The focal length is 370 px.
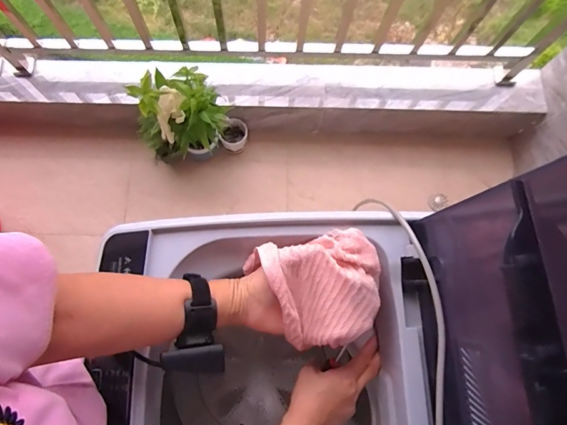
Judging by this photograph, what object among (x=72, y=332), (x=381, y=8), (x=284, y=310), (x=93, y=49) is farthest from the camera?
(x=93, y=49)

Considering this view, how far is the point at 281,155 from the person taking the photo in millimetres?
1463

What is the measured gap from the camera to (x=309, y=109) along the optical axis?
133.1 cm

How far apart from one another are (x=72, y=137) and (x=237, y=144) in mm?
714

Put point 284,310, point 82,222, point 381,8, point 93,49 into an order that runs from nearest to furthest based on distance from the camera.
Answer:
point 284,310, point 381,8, point 93,49, point 82,222

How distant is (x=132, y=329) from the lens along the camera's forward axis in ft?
1.185

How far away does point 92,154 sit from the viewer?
1471 mm

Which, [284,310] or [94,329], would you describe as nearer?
[94,329]

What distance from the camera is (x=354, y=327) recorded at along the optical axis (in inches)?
16.74

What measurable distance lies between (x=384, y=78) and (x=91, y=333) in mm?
1332

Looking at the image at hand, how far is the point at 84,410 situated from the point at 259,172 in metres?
1.156

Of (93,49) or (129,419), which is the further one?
(93,49)

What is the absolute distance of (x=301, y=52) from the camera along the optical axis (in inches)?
47.96

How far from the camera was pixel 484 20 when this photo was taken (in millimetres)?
1161

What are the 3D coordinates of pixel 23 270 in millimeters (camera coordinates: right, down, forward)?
(-206, 46, 277)

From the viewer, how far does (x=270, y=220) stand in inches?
18.29

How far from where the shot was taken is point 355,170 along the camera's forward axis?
1.474 metres

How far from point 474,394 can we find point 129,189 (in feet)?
4.401

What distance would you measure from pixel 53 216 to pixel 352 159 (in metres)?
1.258

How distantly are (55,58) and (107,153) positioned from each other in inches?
15.31

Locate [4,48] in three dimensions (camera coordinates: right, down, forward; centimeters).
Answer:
(-106.2, -62.5, 132.6)

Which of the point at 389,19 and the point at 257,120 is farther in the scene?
the point at 257,120

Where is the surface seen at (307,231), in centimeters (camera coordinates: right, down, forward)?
(2.9, 2.4, 46.4)
